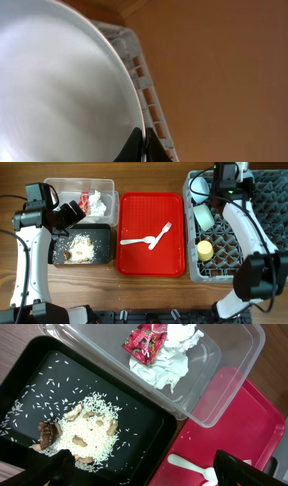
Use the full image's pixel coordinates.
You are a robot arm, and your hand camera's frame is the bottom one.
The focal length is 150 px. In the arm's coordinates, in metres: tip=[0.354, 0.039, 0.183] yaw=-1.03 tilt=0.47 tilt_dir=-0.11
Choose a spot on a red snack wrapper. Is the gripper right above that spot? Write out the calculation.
Red snack wrapper: at (145, 344)
Going straight down, the gripper lands at: (114, 414)
Error right in the image ≈ 0.050 m
Error up in the image ≈ 0.125 m
Image right, in the arm's axes = (cos(yaw), sin(yaw)) = (cos(-1.03), sin(-1.03)) = (0.515, -0.857)
Image up, in the arm's axes = (-sin(yaw), cos(yaw)) = (0.857, 0.515)
Move = error right × image right + error up × image up = 0.050 × (0.515, -0.857) + 0.125 × (0.857, 0.515) = (0.133, 0.022) m
Target = tip + move = (0.354, 0.039) + (0.133, 0.022) = (0.487, 0.061) m
Distance to move = √(0.133² + 0.022²) = 0.135 m
Lined up (within 0.02 m)? 0.135 ≥ 0.02, so no
